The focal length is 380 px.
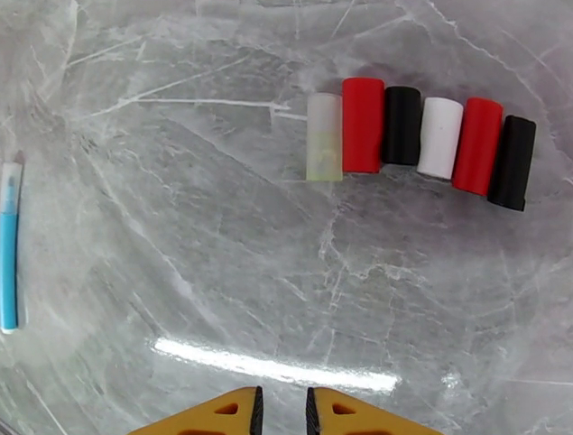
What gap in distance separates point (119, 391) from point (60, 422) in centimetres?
10.2

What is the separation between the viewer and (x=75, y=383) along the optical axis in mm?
221

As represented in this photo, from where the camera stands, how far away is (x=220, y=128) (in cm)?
17.5

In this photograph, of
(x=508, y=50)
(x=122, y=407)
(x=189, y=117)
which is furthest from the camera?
(x=122, y=407)

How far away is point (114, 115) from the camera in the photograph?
0.627 ft

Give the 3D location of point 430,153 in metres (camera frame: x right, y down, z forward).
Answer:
(0.057, -0.025, 0.141)

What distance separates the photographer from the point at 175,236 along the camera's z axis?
186 mm

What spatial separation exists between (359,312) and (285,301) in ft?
0.11

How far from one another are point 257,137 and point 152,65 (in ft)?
0.24

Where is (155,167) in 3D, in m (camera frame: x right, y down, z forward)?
(-0.067, -0.025, 0.186)

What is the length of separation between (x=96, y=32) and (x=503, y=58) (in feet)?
0.74

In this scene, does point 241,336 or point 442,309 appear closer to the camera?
point 442,309

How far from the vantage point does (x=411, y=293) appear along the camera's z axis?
0.16 metres

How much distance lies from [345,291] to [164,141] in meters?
0.11

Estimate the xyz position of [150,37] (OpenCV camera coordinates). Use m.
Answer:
(-0.075, -0.098, 0.182)

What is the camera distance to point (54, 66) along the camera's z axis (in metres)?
0.20

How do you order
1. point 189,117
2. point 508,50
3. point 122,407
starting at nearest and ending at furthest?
1. point 508,50
2. point 189,117
3. point 122,407

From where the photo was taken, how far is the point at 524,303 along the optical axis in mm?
146

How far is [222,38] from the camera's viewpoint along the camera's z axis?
0.17 m

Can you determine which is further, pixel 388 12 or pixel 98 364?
pixel 98 364

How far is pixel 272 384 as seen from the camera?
0.18 meters

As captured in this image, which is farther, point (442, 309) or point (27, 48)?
point (27, 48)

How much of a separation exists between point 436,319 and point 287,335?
2.75 inches
